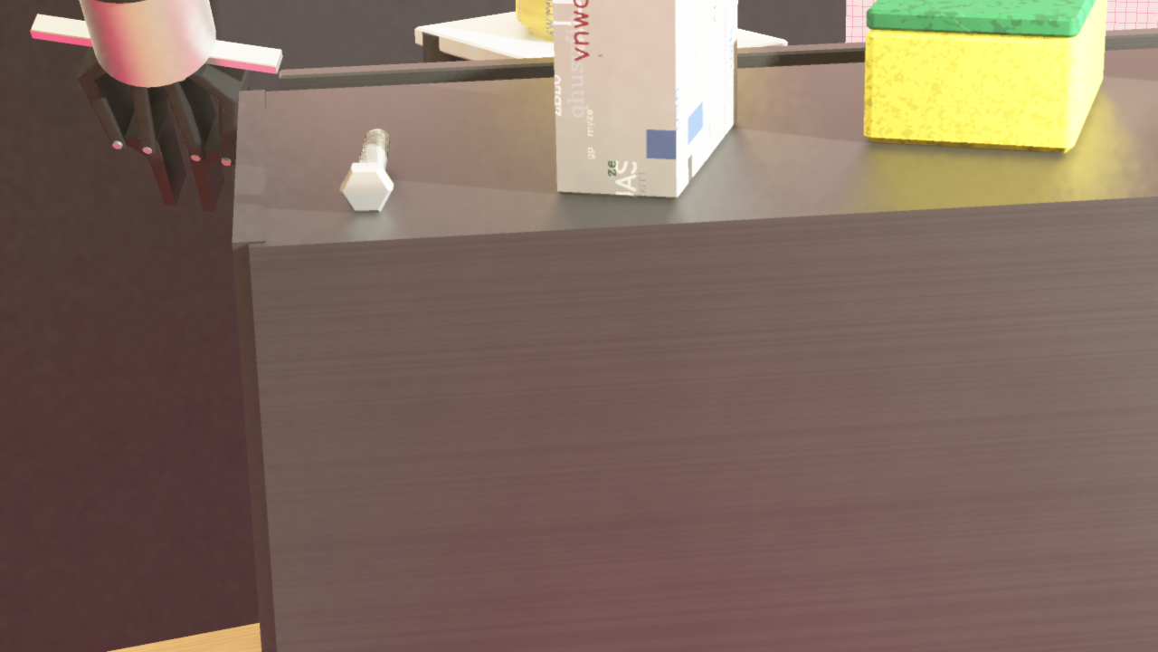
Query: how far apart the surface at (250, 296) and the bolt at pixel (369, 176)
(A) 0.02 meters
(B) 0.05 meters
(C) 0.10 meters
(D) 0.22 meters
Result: (B)
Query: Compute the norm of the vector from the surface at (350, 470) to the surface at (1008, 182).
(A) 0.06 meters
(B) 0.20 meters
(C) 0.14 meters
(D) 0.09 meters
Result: (B)
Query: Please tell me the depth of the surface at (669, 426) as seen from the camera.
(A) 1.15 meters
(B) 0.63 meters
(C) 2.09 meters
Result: (B)
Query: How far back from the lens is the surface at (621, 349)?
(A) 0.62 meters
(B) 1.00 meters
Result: (A)
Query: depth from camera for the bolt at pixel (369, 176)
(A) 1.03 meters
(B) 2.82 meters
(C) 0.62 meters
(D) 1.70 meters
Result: (C)
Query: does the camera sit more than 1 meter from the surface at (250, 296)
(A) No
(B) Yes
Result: (A)
